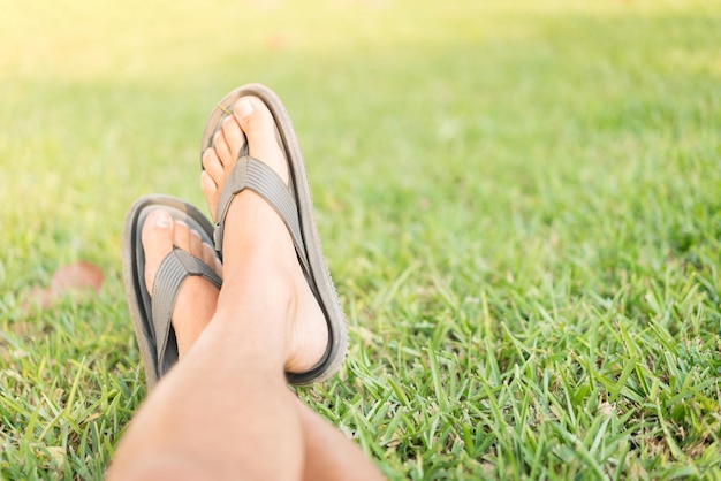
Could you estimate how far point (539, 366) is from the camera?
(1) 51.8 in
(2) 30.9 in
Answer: 2
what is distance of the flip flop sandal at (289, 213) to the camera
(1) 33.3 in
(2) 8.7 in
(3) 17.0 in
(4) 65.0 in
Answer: 1
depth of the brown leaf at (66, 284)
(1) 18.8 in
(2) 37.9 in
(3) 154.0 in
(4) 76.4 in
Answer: 2
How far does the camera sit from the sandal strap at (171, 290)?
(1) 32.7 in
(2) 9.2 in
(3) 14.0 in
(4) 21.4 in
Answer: 1
